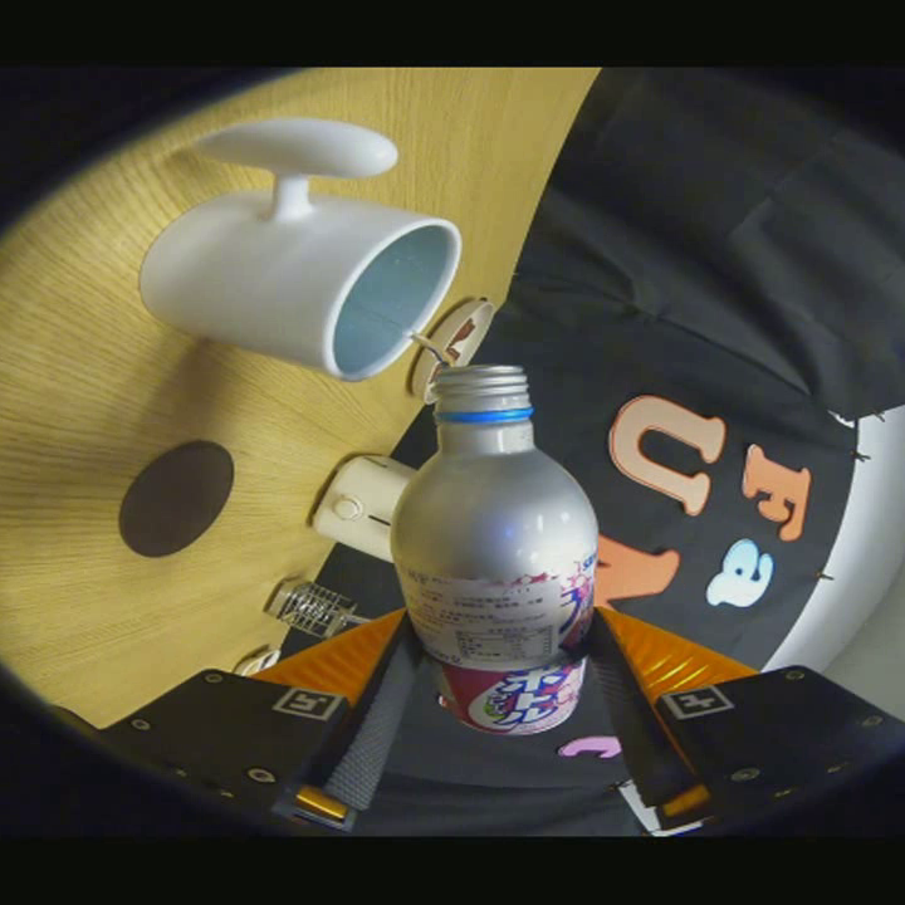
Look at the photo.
<question>Numbering them 1 and 2 from the left in this photo, which gets number 1, the white cup or the capless silver bottle at x=495, y=541?</question>
<answer>the white cup</answer>
<question>Pushing the white cup rightward: does that bring it nearer the image centre?</question>
<answer>yes</answer>
